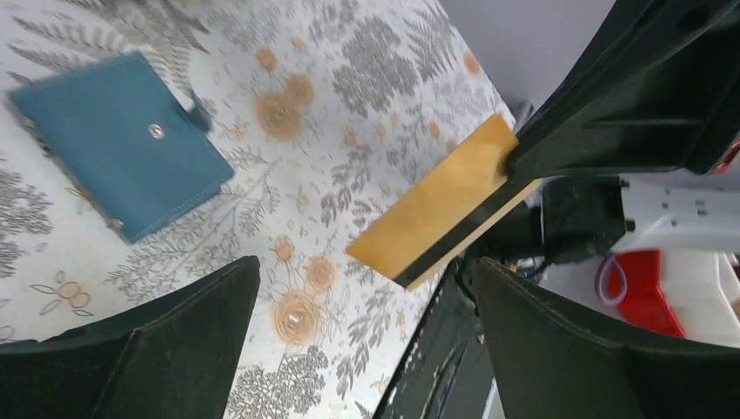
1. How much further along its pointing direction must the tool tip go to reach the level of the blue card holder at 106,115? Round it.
Roughly 11 cm.
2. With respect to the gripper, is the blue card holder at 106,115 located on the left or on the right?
Hmm, left.
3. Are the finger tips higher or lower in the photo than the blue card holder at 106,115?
In the photo, the finger tips appear lower than the blue card holder at 106,115.
